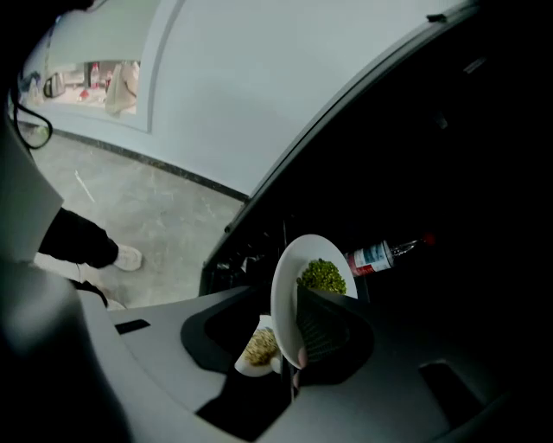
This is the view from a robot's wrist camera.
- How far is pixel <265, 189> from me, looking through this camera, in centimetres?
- 15.0 cm or so.
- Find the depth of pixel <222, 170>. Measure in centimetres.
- 78.3 cm.
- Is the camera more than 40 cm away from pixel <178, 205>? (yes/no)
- yes
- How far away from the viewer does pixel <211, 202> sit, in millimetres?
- Roughly 850 mm from the viewpoint.
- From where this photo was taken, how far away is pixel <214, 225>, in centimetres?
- 78.8 cm, roughly.
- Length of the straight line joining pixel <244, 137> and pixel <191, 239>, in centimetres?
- Somewhere around 63.7 cm.
